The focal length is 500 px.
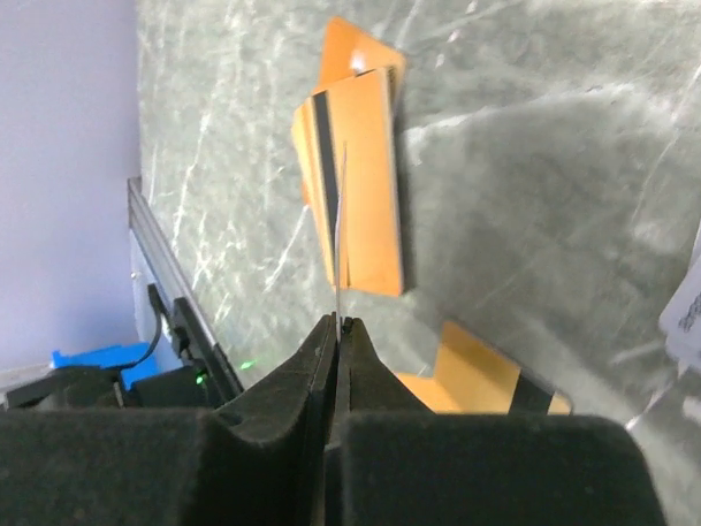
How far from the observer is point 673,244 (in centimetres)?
11.5

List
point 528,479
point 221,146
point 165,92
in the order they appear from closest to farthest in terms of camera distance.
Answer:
point 528,479 → point 221,146 → point 165,92

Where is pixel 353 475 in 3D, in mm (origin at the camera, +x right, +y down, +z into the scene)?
(0, 13, 31)

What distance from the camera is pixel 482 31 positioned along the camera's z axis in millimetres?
148

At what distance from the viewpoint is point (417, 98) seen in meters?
0.177

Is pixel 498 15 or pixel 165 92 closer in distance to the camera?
pixel 498 15

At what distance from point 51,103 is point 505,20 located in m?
0.507

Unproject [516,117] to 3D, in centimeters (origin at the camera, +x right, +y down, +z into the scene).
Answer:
(4.8, -4.2, 14.4)

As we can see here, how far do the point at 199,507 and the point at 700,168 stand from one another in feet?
0.394

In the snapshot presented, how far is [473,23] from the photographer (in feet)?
0.495

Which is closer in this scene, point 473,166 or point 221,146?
point 473,166

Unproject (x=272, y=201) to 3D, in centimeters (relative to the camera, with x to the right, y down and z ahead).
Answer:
(-4.5, -3.5, 29.1)

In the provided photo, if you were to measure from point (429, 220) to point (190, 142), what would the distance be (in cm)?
27.5

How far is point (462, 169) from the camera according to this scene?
165 mm

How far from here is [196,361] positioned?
444 mm

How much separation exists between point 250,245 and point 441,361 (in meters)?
0.179

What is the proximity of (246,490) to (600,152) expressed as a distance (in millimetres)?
119

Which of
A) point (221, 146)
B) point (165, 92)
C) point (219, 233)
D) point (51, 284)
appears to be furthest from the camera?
point (51, 284)

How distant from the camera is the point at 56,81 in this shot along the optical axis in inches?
19.41

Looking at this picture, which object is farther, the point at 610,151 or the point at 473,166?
the point at 473,166

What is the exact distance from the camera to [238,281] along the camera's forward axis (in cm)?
36.4

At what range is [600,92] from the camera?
0.402 feet

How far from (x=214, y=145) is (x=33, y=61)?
0.847 feet
